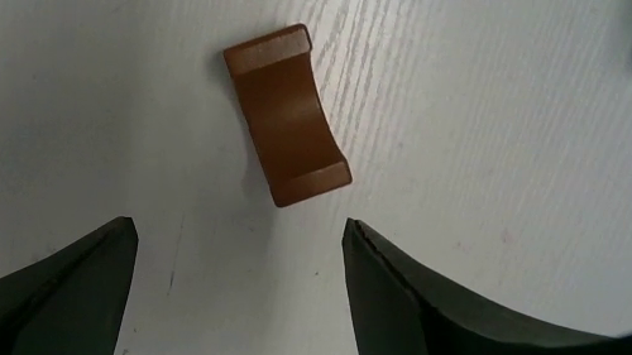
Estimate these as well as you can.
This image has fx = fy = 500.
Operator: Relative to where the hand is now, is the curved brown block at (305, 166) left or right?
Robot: right
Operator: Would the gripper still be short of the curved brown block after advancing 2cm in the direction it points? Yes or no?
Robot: yes
